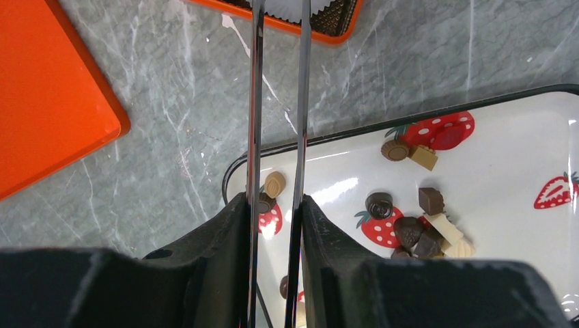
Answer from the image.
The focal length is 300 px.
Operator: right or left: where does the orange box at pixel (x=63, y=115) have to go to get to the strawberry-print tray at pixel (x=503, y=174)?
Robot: right
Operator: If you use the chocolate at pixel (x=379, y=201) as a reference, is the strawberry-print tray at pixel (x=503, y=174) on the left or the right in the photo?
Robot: right
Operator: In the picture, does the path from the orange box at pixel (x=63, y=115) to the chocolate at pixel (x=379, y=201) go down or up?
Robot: down
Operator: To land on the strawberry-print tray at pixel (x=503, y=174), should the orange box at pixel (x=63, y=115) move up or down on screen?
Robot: down
